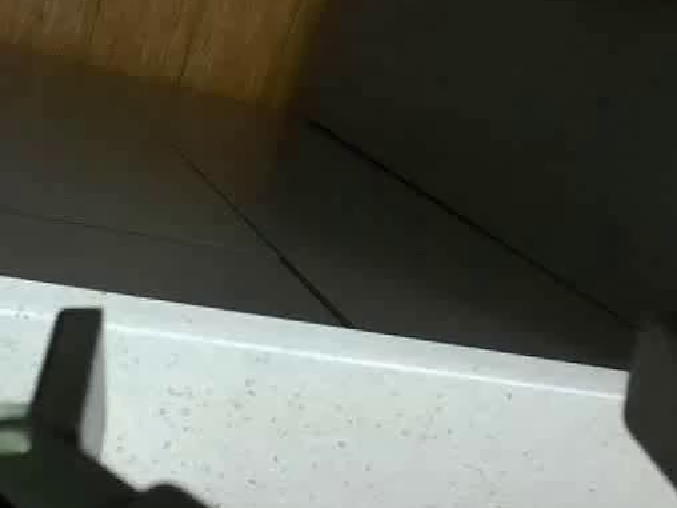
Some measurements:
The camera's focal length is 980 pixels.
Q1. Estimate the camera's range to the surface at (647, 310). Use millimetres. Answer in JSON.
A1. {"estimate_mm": 732}

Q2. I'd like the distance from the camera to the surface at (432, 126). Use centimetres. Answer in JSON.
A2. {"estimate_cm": 101.4}

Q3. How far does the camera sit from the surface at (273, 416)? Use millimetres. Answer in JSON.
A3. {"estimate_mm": 452}

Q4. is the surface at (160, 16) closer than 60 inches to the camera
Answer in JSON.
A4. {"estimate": true}

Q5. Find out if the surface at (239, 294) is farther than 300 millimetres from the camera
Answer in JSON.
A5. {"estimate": true}

